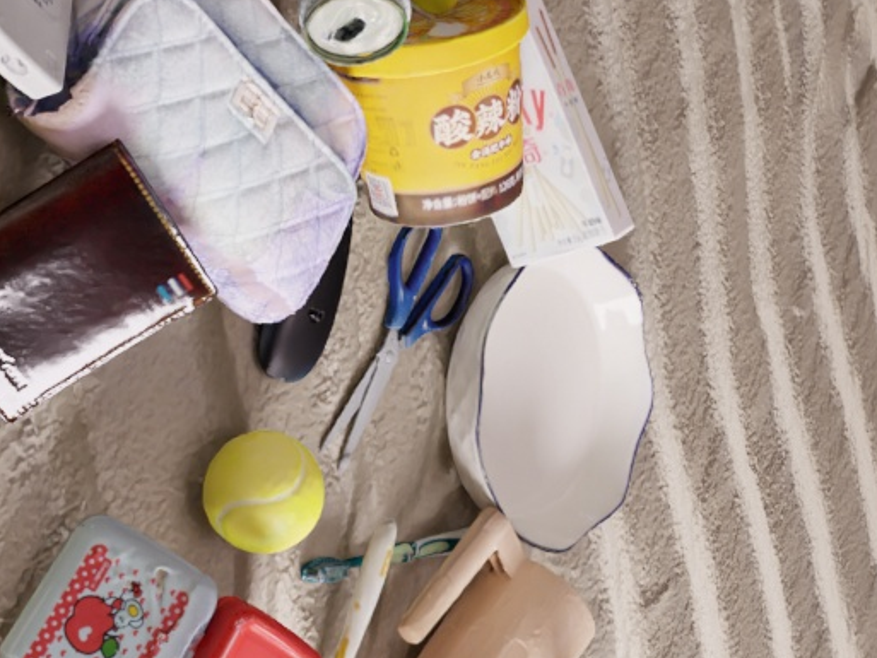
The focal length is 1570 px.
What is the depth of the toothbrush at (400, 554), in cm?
97.6
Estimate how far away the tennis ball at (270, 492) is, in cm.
84.3
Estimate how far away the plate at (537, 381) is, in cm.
105.2
